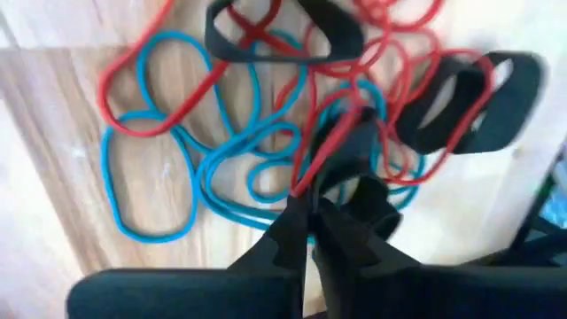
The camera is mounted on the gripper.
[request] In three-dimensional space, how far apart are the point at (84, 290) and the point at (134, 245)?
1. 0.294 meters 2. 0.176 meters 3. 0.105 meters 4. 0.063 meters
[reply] 3
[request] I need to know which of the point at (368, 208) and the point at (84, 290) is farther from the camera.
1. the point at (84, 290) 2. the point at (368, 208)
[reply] 2
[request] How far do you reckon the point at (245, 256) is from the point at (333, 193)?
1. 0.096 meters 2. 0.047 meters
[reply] 1
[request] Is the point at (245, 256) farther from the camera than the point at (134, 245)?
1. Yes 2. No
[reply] 2
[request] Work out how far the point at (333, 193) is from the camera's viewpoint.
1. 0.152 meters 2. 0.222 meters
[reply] 1
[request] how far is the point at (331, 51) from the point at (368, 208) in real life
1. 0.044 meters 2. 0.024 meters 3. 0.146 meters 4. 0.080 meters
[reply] 4
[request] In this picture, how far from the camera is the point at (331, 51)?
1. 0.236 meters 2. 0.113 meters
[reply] 2
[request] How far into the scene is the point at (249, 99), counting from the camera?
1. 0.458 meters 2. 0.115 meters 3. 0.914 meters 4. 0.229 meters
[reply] 2
